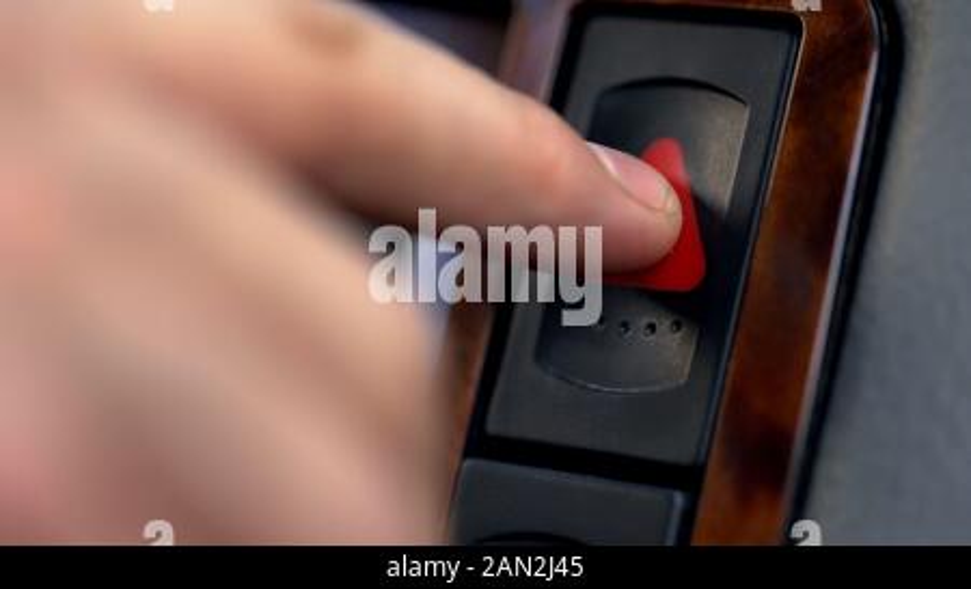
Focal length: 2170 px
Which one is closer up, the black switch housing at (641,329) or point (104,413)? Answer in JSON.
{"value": "point (104,413)"}

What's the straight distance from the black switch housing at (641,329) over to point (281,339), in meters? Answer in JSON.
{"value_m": 0.072}

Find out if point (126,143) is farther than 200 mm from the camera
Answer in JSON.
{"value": false}

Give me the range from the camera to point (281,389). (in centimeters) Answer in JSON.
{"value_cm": 17.0}

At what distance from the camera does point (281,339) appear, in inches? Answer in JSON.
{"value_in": 6.7}

